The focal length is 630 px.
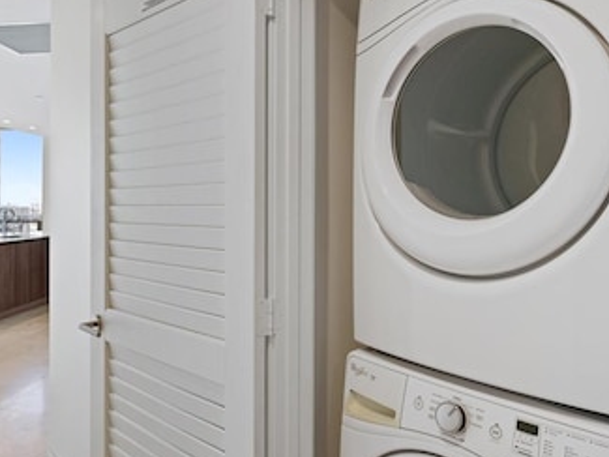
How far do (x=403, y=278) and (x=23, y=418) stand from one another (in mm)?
3142

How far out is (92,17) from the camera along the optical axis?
205 centimetres

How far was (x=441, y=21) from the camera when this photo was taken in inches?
49.2

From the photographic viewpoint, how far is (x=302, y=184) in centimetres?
153

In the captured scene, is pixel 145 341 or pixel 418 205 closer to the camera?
pixel 418 205

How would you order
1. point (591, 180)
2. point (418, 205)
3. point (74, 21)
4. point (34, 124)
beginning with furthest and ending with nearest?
1. point (34, 124)
2. point (74, 21)
3. point (418, 205)
4. point (591, 180)

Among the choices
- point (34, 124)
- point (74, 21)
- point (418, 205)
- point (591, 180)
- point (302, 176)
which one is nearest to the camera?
point (591, 180)

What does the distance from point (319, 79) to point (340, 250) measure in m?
0.44

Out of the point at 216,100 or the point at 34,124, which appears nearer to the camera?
the point at 216,100

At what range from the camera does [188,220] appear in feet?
5.39

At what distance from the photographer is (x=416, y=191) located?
1.34 metres

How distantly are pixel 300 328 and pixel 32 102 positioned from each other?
5.92m

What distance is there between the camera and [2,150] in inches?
382

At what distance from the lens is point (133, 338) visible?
1.84 meters

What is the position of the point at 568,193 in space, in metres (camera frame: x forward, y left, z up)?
(1.04, -0.42, 0.06)

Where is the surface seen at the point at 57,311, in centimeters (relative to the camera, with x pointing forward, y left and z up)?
(296, 119, -40)

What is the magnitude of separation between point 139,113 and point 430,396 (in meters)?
1.13

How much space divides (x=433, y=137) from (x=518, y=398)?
1.96ft

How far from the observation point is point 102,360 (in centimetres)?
200

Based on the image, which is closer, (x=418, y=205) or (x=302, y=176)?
(x=418, y=205)

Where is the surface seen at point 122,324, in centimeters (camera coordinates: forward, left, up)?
(188, 55, -29)

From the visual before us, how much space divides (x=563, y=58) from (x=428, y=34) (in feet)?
0.98

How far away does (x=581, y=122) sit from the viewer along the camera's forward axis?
3.39 ft
